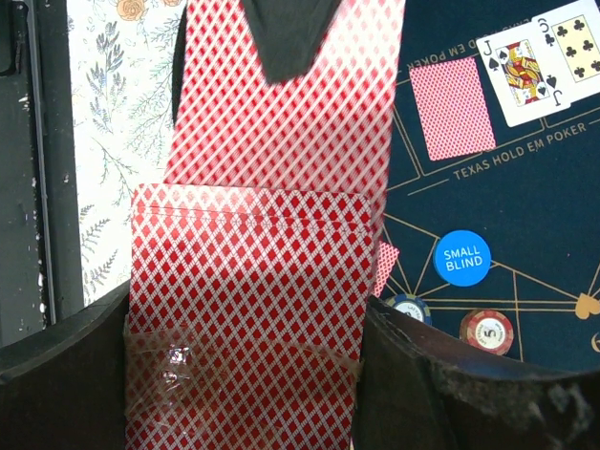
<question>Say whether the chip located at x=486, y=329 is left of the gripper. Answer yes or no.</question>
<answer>no</answer>
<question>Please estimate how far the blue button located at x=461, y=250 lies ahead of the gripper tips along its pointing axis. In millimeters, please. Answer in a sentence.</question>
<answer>Along where the gripper points, the separation between its tips and the blue button located at x=461, y=250 is 143 millimeters.</answer>
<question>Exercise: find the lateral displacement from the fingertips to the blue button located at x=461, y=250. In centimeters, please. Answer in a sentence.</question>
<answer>The arm's lateral step to align the jaws with the blue button located at x=461, y=250 is 19.7 centimeters right.</answer>
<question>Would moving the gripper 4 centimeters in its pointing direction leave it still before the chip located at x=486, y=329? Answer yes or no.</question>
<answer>yes</answer>
